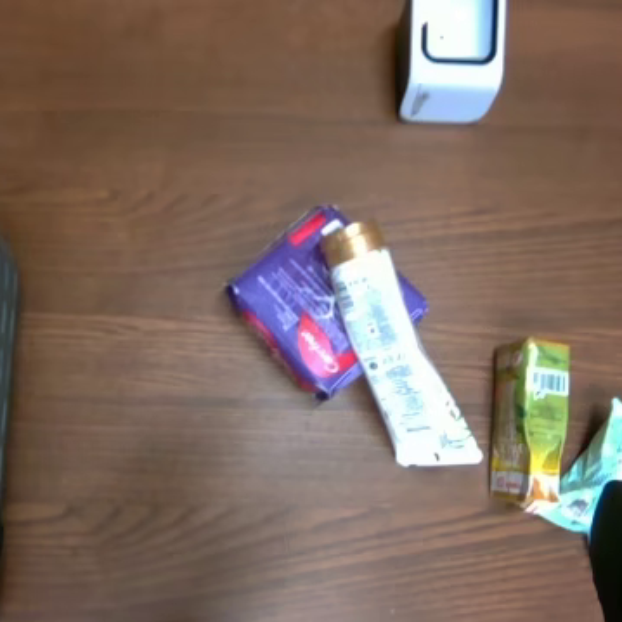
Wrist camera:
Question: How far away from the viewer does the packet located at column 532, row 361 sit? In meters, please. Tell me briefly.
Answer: The packet located at column 532, row 361 appears at a camera distance of 0.464 m.

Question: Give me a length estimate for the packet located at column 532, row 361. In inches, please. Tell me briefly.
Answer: At full length, the packet located at column 532, row 361 measures close to 5.3 in.

